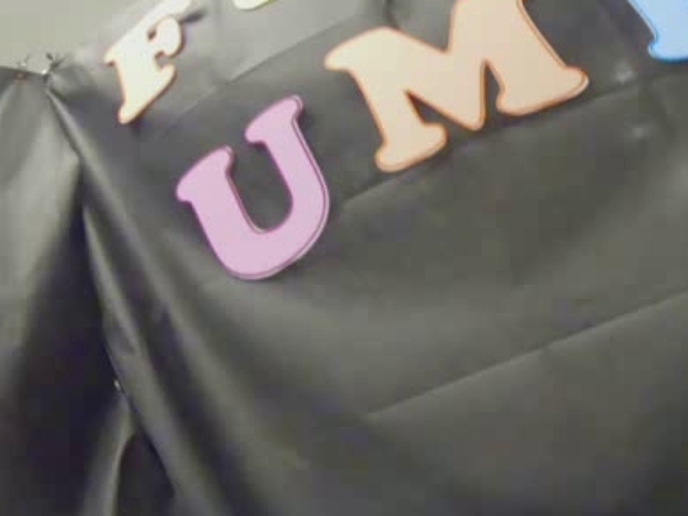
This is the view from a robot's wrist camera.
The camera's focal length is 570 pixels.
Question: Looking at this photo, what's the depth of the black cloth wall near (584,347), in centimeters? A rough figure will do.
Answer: The black cloth wall near (584,347) sits about 72 centimeters away.

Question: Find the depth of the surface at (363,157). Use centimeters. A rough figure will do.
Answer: Looks like 94 centimeters.

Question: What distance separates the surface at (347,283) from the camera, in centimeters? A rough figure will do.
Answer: I'd estimate 91 centimeters.

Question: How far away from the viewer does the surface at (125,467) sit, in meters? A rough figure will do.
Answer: Its depth is about 0.84 meters.

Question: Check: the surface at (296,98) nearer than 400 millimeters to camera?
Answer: no

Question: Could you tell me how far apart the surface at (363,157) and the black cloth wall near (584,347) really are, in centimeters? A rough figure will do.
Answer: Around 50 centimeters, point to point.

